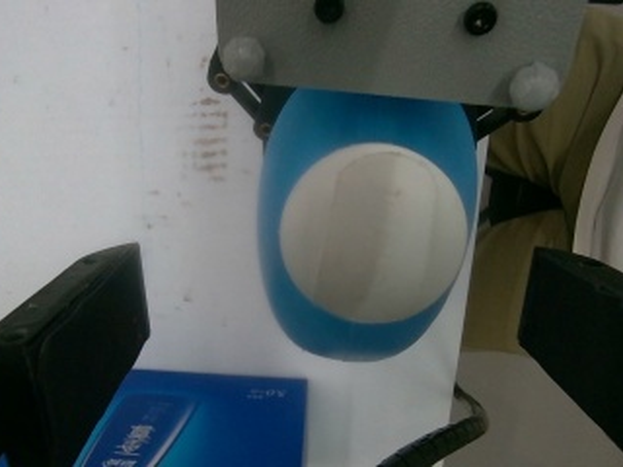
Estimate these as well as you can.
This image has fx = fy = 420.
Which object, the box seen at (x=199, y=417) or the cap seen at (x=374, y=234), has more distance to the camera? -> the box
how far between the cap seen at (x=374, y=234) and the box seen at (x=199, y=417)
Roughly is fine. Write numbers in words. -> thirteen inches
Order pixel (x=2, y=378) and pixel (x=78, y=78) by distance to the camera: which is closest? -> pixel (x=2, y=378)
